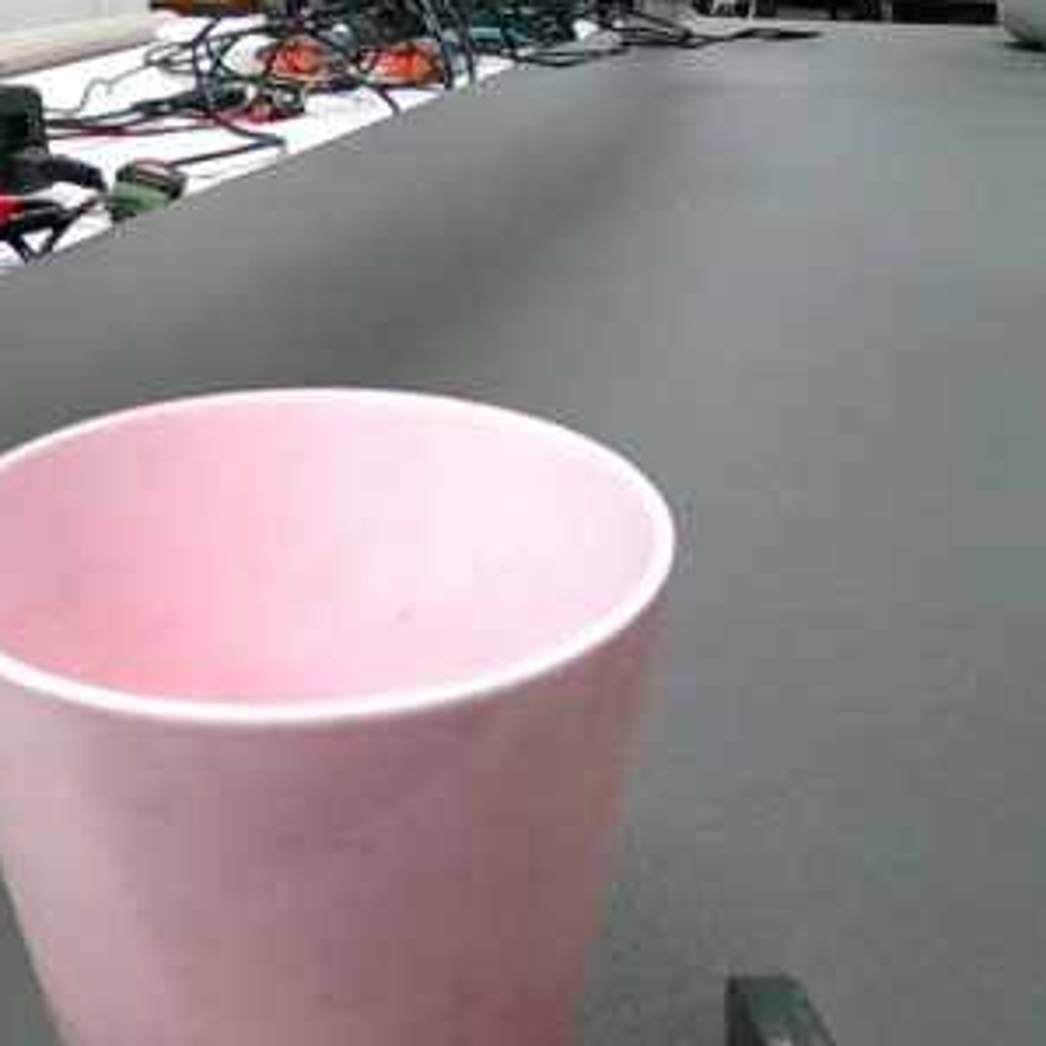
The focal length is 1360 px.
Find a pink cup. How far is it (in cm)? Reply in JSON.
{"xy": [295, 659], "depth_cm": 17.6}
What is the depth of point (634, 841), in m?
0.222
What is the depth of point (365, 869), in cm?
11.3
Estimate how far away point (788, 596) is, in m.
0.300
